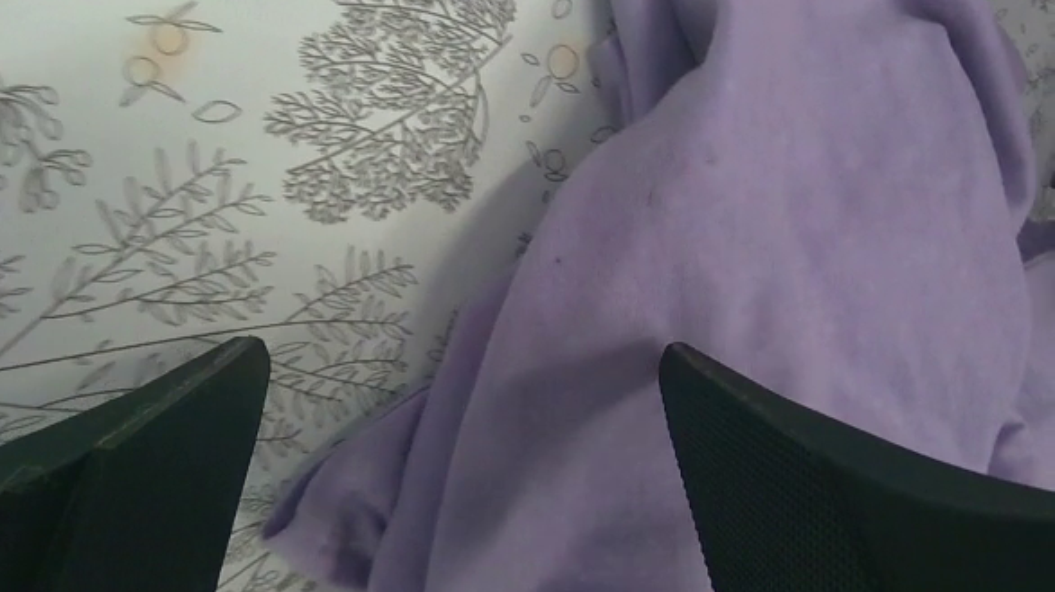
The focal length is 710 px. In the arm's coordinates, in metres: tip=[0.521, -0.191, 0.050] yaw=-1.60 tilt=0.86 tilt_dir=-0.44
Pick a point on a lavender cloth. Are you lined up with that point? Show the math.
Lavender cloth: at (805, 206)
Spot straight below the gripper: (407, 330)
Error right in the image ~ 0.088 m
Error up in the image ~ 0.032 m
Image right, in the arm's axes = (cos(yaw), sin(yaw)) = (cos(-1.60), sin(-1.60)) = (-0.029, -1.000)
Image up, in the arm's axes = (-sin(yaw), cos(yaw)) = (1.000, -0.029)
Move = error right * image right + error up * image up = 0.088 * (-0.029, -1.000) + 0.032 * (1.000, -0.029) = (0.029, -0.089) m
Target = tip + move = (0.521, -0.191) + (0.029, -0.089) = (0.550, -0.280) m
Length of the move = sqrt(0.029**2 + (-0.089)**2) = 0.094 m
Lined up (within 0.02 m)? 0.094 >= 0.02, so no
